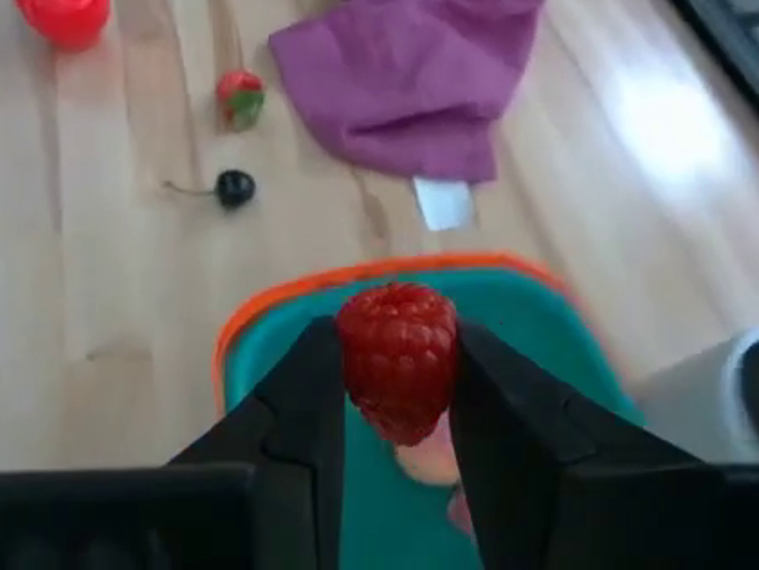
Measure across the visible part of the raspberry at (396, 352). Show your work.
Real size ≈ 2.8 cm
Edge pixels: (396, 282), (396, 444)
Size in pixels = 444 - 282 = 162 px
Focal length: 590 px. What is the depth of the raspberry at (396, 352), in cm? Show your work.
Depth = focal length × real size / size in pixels = 590 × 2.8 / 162 = 10.2 cm
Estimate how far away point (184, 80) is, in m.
0.422
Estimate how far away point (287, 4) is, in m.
0.475
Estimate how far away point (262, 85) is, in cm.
42.8
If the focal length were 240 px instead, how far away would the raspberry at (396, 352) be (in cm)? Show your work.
Depth = focal length × real size / size in pixels = 240 × 2.8 / 162 = 4.1 cm
